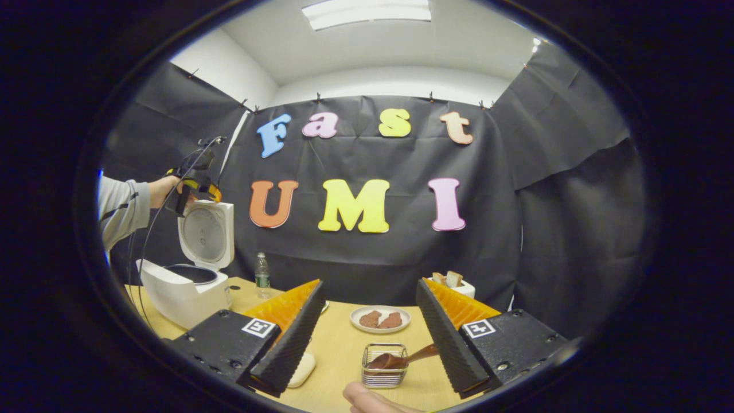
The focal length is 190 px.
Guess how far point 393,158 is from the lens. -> roughly 98.0 centimeters
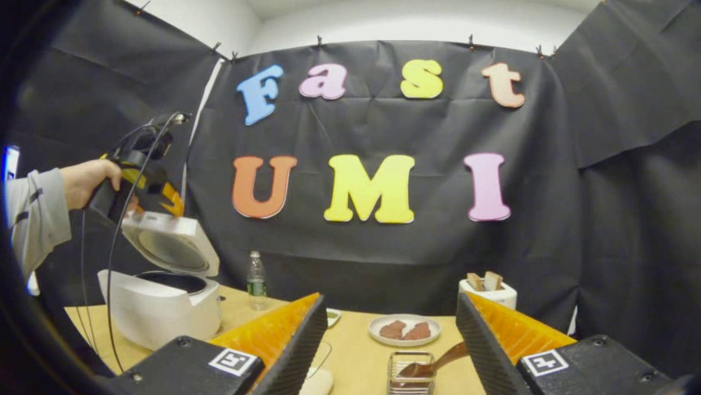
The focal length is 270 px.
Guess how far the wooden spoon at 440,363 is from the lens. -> roughly 29.2 centimeters
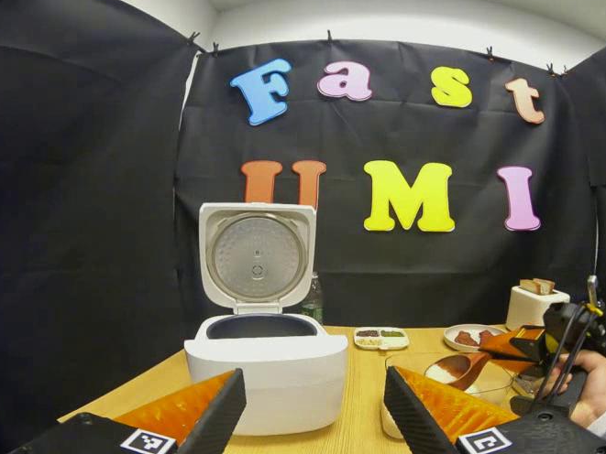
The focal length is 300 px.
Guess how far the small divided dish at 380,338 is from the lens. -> roughly 72.5 centimeters
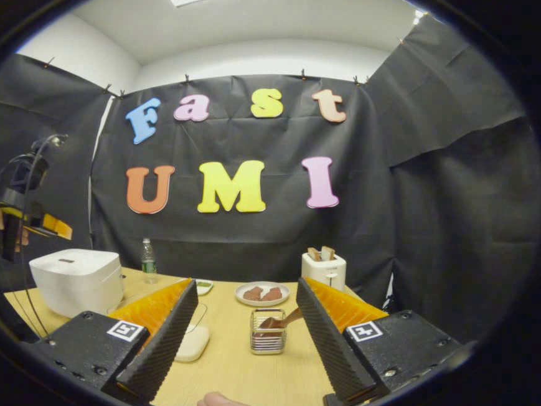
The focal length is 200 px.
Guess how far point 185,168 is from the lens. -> roughly 103.5 centimeters
